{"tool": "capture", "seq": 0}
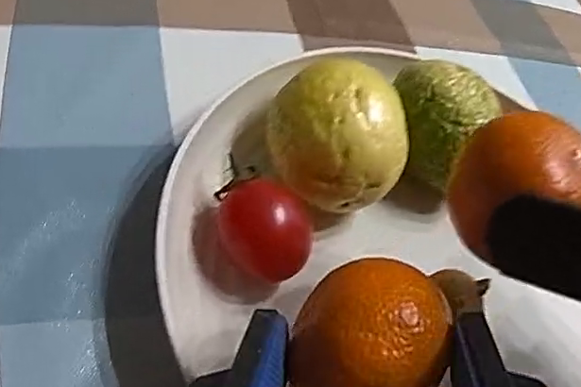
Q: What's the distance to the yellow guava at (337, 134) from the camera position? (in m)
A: It's 0.175 m away.
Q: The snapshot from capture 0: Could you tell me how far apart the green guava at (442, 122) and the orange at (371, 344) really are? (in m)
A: I get 0.109 m.
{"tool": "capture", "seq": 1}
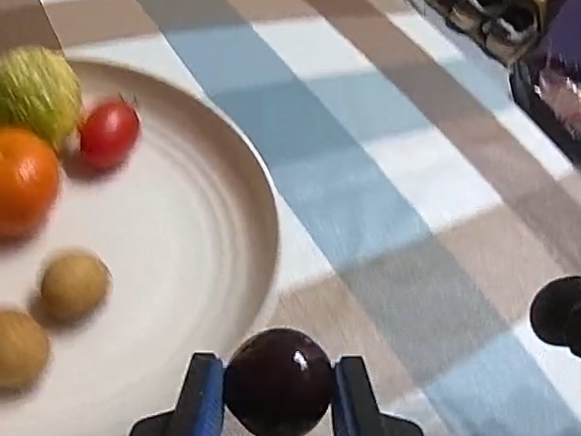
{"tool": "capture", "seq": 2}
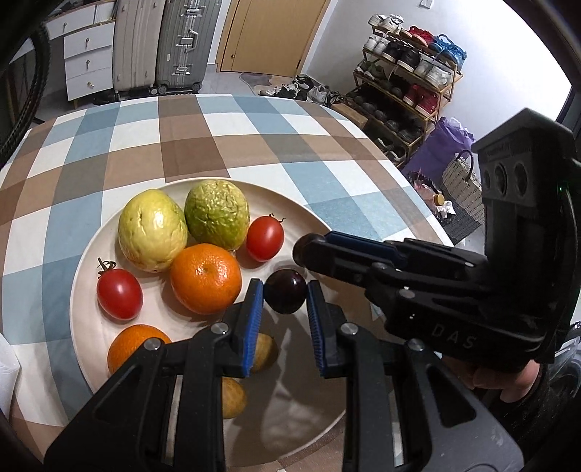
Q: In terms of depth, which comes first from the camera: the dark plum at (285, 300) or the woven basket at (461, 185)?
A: the dark plum
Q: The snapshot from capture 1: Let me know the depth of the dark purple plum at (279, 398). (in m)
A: 0.117 m, roughly.
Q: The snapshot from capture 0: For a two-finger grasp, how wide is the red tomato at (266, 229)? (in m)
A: That'd be about 0.027 m.
